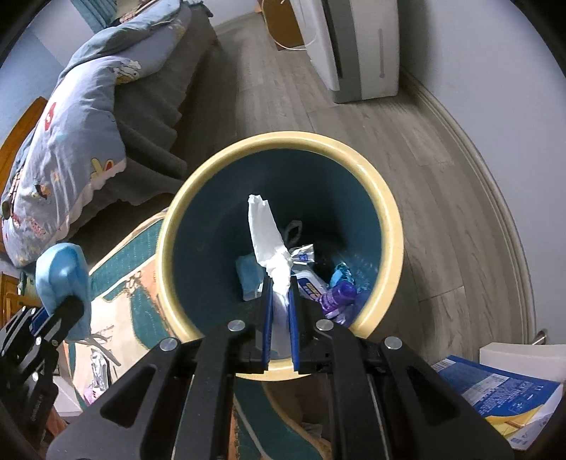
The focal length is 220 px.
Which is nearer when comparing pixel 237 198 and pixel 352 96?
pixel 237 198

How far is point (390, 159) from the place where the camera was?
0.475 meters

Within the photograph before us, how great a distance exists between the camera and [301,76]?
711 mm

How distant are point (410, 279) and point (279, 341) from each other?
1.229ft

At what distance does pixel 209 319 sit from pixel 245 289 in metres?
0.111

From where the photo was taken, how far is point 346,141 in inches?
20.94

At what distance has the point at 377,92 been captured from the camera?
54.2cm

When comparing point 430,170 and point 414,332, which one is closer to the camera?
point 414,332

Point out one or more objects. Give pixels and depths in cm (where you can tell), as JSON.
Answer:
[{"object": "crumpled white tissue", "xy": [265, 233], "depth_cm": 16.0}, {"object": "blue printed bag", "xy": [496, 389]}, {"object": "mask", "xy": [63, 268]}, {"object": "purple packet", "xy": [340, 294], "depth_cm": 28.6}, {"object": "round bin", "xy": [279, 140], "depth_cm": 23.5}]

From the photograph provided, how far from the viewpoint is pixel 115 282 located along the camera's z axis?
0.918ft

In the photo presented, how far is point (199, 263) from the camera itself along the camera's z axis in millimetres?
277

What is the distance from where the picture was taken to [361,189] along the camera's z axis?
205 mm

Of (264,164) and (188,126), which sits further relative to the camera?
(188,126)

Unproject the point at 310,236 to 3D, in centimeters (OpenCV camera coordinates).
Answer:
(5.6, 0.9, 40.7)

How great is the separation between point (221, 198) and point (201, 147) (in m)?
0.522

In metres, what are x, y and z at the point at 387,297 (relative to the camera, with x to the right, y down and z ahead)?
(0.082, 0.050, 0.145)

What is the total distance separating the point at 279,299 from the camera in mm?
110

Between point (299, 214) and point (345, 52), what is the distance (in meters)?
0.478
